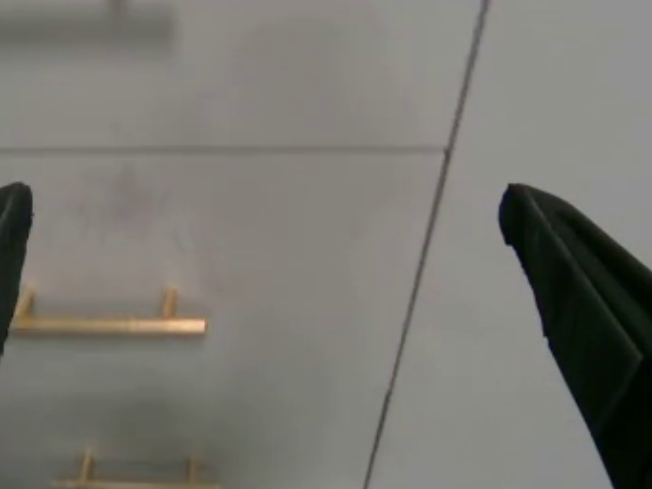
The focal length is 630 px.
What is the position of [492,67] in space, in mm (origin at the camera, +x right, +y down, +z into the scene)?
(69, -75, 275)

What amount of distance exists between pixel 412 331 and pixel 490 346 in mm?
56

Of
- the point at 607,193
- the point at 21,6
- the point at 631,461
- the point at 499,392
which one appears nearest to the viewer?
the point at 631,461

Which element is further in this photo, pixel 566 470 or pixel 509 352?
pixel 566 470

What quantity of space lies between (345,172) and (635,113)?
0.430 ft

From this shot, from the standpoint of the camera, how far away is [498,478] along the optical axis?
582mm

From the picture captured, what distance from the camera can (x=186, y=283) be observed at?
1.166 ft

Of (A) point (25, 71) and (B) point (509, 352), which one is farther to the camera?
(B) point (509, 352)

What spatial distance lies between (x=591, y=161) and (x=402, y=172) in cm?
9.0

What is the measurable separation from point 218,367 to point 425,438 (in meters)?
0.189

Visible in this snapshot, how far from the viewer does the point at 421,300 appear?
1.267 feet

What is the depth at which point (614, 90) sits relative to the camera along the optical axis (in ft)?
0.955

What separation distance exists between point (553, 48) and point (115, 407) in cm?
37.5

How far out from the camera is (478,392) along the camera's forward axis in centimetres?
46.9

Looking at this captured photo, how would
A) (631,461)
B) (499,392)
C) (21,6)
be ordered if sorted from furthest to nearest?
(499,392), (21,6), (631,461)

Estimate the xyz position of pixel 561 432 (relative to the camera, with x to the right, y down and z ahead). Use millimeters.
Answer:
(179, 146, 526)

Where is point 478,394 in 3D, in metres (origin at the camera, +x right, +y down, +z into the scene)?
(0.105, 0.107, 0.471)

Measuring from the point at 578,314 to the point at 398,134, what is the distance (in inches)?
7.85

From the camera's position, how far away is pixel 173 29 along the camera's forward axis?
0.242 meters

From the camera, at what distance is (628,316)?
95 mm

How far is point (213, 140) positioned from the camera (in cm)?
28.5

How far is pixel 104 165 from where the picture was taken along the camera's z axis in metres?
0.288

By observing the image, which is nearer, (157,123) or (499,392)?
(157,123)
